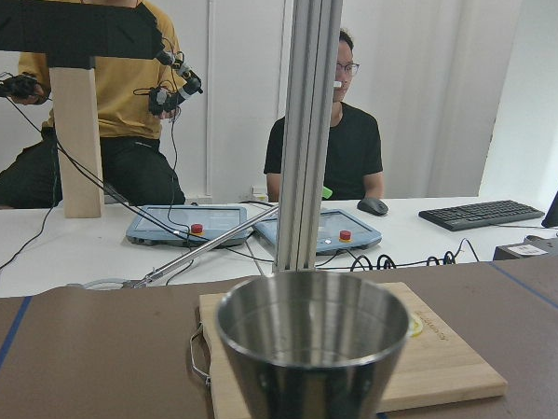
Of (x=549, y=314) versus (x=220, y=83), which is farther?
(x=220, y=83)

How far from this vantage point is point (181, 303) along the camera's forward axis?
0.626 meters

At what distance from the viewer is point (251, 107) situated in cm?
254.9

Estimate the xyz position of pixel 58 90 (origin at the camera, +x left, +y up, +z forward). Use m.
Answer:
(0.551, 0.298, 1.077)

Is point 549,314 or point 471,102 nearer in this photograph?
point 549,314

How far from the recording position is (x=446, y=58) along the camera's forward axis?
8.147 feet

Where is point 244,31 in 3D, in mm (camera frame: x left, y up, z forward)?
(190, 979, 2399)

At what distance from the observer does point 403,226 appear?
1.300 meters

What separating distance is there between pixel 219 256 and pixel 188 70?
0.555 m

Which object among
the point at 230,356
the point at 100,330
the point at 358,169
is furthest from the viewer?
the point at 358,169

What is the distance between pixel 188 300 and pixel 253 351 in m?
0.516

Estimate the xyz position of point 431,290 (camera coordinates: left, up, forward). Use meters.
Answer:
(-0.254, -0.135, 0.721)

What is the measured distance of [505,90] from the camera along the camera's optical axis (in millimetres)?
2231

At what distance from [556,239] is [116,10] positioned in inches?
48.28

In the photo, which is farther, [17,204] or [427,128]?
[427,128]

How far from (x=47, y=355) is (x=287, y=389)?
500 mm

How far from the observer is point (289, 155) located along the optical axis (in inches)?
24.88

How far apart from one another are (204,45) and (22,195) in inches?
55.97

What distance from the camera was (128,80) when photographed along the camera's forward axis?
152.8 centimetres

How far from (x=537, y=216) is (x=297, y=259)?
1.136m

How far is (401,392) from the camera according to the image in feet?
1.519

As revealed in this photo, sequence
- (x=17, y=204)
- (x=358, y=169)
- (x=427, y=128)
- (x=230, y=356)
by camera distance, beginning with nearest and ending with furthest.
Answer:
(x=230, y=356) → (x=17, y=204) → (x=358, y=169) → (x=427, y=128)

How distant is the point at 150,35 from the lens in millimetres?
1092
